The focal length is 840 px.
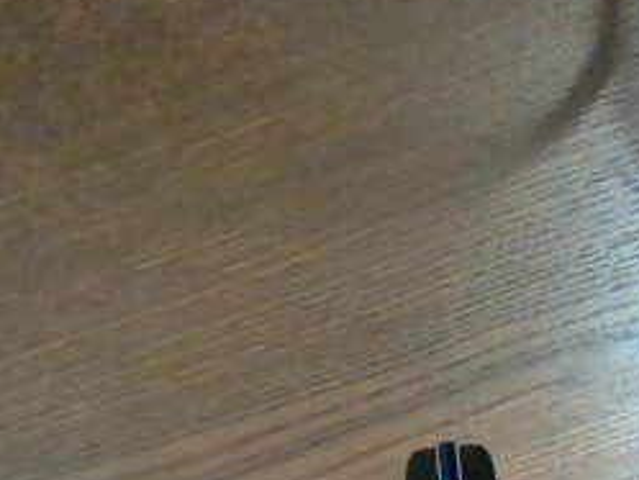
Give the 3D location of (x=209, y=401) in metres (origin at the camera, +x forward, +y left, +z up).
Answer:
(0.233, 0.029, -0.044)

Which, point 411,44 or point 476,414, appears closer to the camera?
point 411,44

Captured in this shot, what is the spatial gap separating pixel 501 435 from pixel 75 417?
11.9 cm

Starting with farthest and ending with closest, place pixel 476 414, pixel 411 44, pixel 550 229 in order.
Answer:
pixel 476 414, pixel 550 229, pixel 411 44

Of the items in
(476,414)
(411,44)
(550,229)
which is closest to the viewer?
(411,44)

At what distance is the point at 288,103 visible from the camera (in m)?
0.197

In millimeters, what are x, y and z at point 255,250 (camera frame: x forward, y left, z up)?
(214, 15, -3)

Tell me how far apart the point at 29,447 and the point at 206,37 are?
0.124 m

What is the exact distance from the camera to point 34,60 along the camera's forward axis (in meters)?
0.193

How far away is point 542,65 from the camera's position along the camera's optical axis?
194 mm

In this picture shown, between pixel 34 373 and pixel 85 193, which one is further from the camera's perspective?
pixel 34 373

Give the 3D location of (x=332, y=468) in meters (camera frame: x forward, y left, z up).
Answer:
(0.245, -0.004, -0.067)

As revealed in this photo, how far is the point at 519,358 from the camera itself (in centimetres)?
23.0

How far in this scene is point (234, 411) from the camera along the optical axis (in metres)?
0.235

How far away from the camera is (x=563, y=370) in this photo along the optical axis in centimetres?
23.2

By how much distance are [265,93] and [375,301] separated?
0.203 ft

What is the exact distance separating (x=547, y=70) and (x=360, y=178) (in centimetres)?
5.2

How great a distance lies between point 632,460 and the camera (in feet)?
0.812

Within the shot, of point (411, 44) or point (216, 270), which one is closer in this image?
point (411, 44)

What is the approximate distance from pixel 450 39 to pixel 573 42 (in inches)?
1.17

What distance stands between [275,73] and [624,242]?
101mm

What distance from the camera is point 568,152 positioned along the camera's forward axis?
20.3 cm

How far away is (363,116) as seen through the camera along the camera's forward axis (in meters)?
0.199
